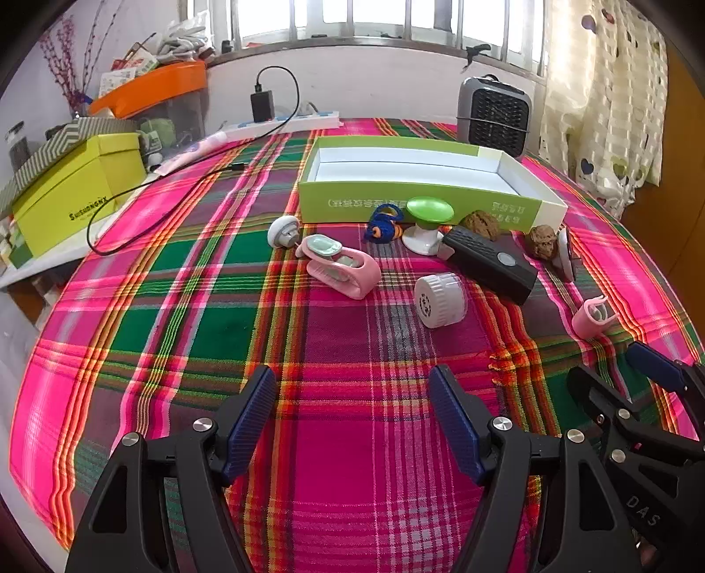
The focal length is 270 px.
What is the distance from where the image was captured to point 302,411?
0.366 feet

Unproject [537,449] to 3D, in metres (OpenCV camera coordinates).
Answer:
(0.058, 0.047, 0.060)

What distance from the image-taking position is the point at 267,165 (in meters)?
0.306

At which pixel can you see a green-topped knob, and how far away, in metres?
(430, 212), 0.168 metres

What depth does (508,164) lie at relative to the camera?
0.270 metres

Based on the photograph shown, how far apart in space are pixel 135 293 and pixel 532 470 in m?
0.253

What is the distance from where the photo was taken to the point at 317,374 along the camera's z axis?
124mm

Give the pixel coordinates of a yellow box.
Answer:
[75, 190]

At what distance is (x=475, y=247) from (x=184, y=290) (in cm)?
19.4

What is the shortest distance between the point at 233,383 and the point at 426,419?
0.303ft

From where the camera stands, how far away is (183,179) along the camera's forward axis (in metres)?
0.309

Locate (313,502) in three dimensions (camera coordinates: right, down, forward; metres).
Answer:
(-0.015, 0.079, 0.084)

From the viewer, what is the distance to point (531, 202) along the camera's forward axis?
182mm

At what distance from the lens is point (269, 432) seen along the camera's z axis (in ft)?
0.342

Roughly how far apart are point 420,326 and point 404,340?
0.014m

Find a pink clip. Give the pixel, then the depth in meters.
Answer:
(344,269), 0.142 meters

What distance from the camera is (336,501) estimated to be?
0.085 meters

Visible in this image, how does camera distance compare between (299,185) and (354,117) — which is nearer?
(299,185)

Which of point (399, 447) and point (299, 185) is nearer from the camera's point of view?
point (399, 447)

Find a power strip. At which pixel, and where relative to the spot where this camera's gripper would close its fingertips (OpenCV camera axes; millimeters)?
[292,126], offset (-114, -363, 301)

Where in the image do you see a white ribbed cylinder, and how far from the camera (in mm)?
[441, 300], 123 mm

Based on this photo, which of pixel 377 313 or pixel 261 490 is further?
pixel 377 313
